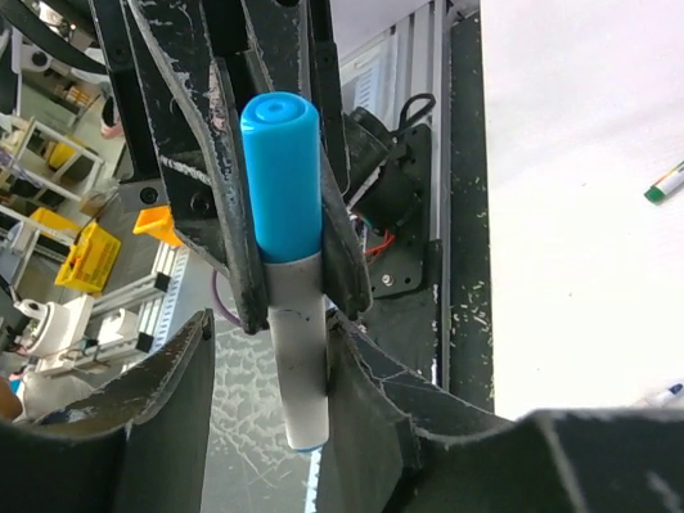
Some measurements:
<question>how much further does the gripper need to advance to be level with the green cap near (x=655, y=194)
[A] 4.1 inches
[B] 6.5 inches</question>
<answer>B</answer>
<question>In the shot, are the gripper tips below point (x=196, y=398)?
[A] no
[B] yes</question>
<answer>A</answer>
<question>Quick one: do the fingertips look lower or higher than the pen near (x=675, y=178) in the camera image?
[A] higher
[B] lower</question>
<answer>B</answer>
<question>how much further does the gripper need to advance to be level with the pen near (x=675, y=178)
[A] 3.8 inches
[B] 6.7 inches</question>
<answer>B</answer>
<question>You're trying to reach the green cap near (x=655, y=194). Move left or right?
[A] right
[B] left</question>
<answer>A</answer>
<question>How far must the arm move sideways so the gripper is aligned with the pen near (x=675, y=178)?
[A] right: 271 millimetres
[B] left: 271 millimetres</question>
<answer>A</answer>
